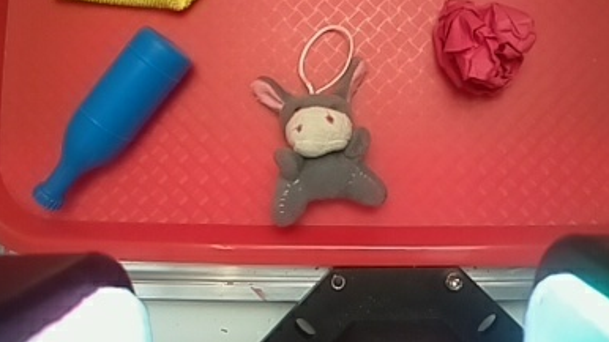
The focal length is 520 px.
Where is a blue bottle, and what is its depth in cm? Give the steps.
Location: (117, 112)
Edges: (41, 205), (171, 42)
Size in pixels = sqrt((171 - 41)^2 + (205 - 42)^2) = 208 px
Physical size: about 12.2 cm
Depth = focal length * physical size / size in pixels = 520 * 12.2 / 208 = 30.5 cm
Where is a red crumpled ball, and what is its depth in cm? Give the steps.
Location: (483, 41)
Edges: (461, 92), (497, 3)
Size in pixels = sqrt((497 - 461)^2 + (92 - 3)^2) = 96 px
Physical size: about 5.3 cm
Depth = focal length * physical size / size in pixels = 520 * 5.3 / 96 = 28.7 cm
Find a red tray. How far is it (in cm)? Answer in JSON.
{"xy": [582, 153], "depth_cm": 30.4}
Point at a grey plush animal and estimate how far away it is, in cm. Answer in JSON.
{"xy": [321, 137], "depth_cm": 28.5}
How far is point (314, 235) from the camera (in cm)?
29.5
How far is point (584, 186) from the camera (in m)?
0.303
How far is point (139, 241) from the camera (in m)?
0.292
